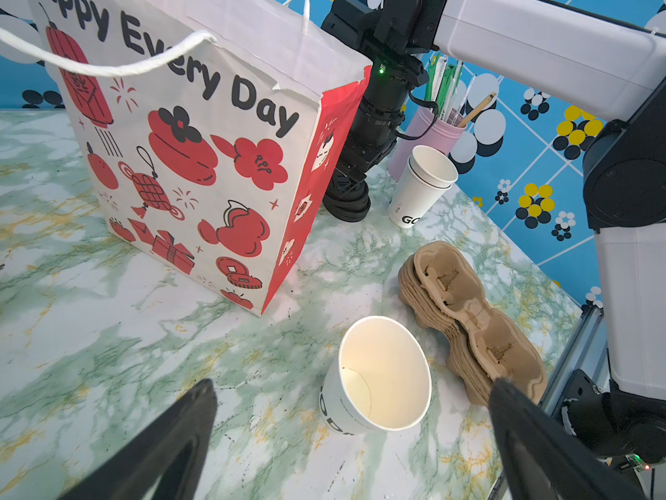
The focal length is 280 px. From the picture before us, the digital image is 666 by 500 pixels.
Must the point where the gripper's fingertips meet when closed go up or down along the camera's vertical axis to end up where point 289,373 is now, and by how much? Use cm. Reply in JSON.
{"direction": "down", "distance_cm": 8.4}

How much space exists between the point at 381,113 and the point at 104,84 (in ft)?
0.875

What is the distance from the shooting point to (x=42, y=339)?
0.281 meters

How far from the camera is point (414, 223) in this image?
0.523 m

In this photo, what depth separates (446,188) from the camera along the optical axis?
0.447 m

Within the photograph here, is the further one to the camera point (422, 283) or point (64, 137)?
point (64, 137)

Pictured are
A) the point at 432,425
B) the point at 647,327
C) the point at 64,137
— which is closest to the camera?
the point at 647,327

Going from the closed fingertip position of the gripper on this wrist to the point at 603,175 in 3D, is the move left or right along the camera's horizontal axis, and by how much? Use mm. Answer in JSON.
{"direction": "right", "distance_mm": 207}

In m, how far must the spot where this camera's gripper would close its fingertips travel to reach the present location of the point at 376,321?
0.177

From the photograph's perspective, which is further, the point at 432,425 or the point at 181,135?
the point at 432,425

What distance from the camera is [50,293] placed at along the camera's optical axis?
0.995ft

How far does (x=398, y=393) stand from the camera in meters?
0.292

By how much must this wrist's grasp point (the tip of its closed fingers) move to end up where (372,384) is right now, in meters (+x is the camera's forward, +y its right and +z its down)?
(0.241, 0.043, 0.102)

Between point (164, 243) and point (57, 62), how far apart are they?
0.704ft

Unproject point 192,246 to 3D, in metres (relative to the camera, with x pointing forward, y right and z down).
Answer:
(0.289, -0.138, -0.005)

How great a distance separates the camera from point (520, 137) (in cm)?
61.0

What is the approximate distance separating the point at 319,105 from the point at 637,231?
26.8 centimetres

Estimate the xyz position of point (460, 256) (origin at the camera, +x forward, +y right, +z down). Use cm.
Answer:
(40.9, 19.2, 0.8)

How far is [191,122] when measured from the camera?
0.192 m

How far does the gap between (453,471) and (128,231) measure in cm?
44.0

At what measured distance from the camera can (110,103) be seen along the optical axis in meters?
0.206

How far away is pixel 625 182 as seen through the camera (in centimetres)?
19.7

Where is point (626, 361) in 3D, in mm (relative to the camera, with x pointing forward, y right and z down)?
(263, 289, 103)

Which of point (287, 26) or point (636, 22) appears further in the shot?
point (636, 22)

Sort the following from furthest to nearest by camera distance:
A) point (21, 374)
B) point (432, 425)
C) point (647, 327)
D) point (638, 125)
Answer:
point (432, 425) > point (21, 374) > point (647, 327) > point (638, 125)

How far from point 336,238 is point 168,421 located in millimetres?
395

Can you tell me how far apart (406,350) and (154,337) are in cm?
26.0
